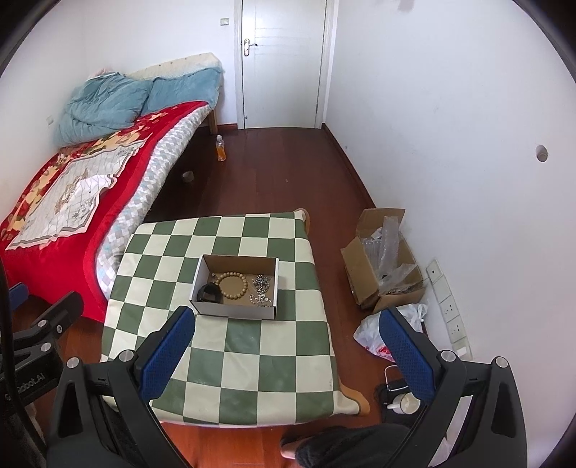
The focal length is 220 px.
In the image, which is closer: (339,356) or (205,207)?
(339,356)

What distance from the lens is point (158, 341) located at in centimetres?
7.4

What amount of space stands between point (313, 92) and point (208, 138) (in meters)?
1.175

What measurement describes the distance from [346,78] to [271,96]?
2.664 ft

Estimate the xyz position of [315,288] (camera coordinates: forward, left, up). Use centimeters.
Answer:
(51.2, -6.7, -10.1)

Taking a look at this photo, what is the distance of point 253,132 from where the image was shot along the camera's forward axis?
207.7 centimetres

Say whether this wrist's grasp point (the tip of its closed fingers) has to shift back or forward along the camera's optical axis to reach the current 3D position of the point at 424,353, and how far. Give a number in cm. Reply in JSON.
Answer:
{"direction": "back", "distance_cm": 6.2}

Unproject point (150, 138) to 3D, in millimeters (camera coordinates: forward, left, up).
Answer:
(949, 745, 585)

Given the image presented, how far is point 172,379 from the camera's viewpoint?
0.352 m

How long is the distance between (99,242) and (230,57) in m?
2.001

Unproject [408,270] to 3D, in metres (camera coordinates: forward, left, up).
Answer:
(0.797, -0.492, -0.101)

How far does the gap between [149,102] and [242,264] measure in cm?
195.8

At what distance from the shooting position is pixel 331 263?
1084 mm

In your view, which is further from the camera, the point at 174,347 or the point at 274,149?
the point at 274,149

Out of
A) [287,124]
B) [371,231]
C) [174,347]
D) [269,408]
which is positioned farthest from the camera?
[287,124]

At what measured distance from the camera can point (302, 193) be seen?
56.12 inches

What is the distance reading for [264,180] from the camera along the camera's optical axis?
150.3 cm

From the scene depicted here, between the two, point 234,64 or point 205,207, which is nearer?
point 205,207

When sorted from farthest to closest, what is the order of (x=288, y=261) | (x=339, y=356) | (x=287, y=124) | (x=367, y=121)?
1. (x=287, y=124)
2. (x=367, y=121)
3. (x=339, y=356)
4. (x=288, y=261)

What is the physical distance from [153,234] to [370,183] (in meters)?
1.229

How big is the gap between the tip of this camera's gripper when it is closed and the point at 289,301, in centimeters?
37.0

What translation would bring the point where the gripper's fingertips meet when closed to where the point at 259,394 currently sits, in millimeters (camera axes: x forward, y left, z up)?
(224, 53, -250)

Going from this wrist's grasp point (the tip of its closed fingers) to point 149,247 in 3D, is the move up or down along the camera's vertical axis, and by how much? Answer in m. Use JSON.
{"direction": "up", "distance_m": 0.029}

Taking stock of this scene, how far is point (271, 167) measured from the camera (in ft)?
5.303

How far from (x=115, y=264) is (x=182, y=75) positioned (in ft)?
6.263

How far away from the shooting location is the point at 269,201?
4.453 feet

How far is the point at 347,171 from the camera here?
163.9 cm
